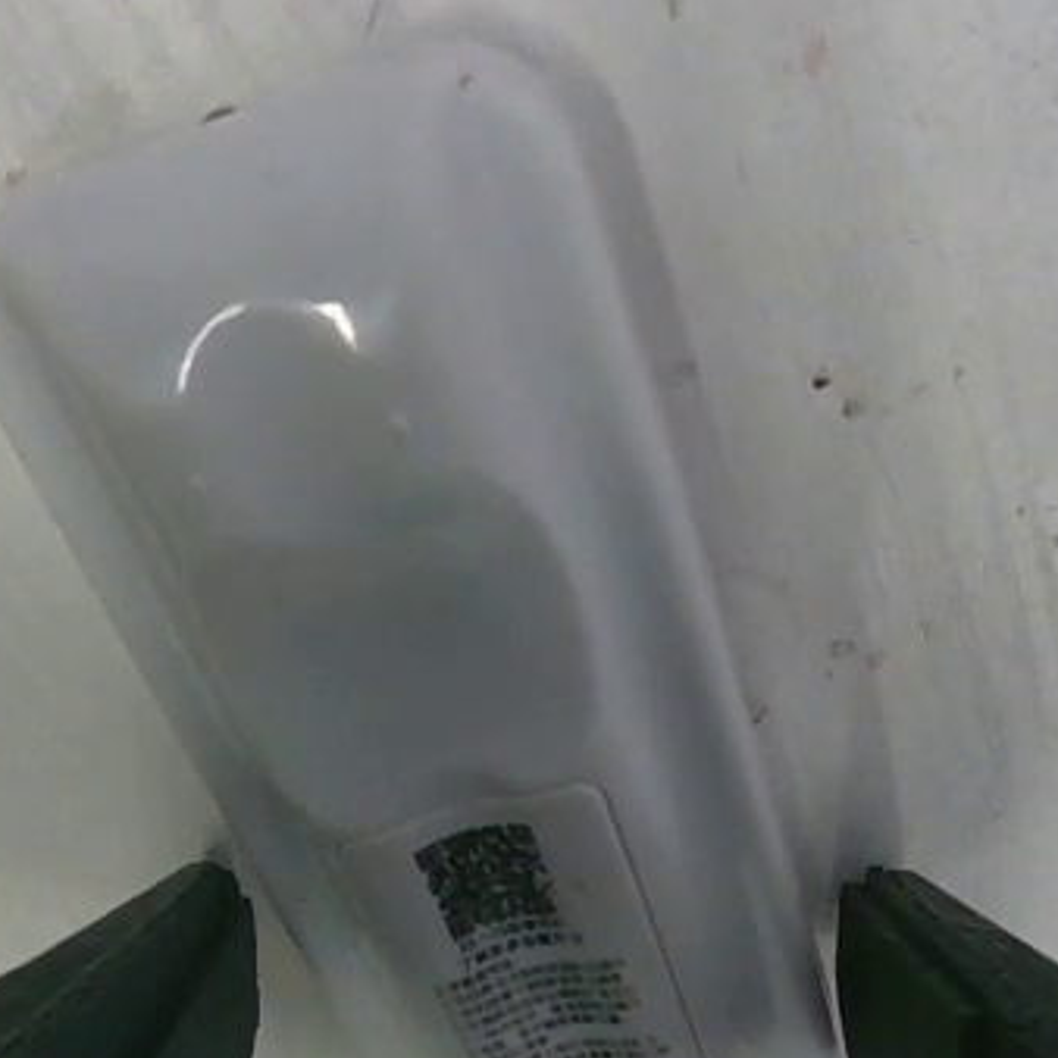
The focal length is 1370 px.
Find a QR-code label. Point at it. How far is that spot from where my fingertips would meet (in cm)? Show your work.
Where the fingertips would meet: at (544, 887), depth ≈ 14.9 cm
QR-code label: at (558, 996), depth ≈ 12.8 cm
Ahead = object depth - fingertip depth = 12.8 - 14.9 = -2.1 cm
Right of the fingertips ≈ 0.2 cm
Down from the fingertips ≈ 0.8 cm
Total distance = √(ahead² + right² + down²) = √((-2.1)² + 0.2² + 0.8²) = 2.3 cm
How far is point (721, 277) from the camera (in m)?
0.113
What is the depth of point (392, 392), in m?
0.097
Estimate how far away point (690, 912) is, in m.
0.125
